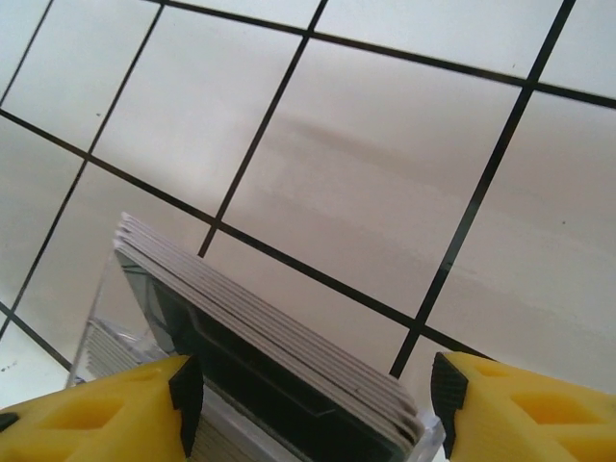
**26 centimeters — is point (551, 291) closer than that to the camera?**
yes

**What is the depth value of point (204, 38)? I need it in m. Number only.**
0.20

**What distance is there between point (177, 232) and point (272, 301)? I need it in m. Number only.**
0.06

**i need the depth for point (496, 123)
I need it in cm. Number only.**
14

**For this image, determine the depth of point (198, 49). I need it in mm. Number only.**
202

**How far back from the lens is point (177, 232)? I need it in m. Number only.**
0.19

